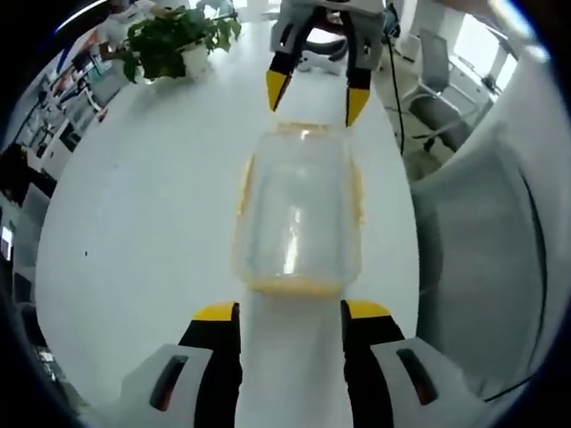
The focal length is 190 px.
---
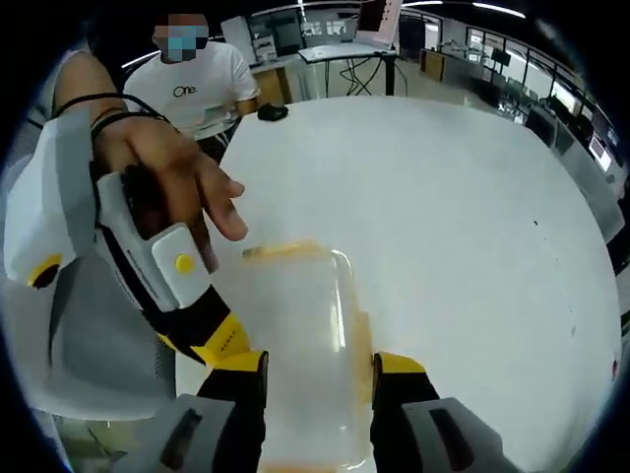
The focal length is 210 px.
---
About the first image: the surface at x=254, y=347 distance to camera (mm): 174
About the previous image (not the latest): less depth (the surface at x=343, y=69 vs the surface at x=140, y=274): surface at x=140, y=274
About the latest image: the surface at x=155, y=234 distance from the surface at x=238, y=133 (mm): 478
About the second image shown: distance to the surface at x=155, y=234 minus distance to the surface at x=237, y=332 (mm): -27
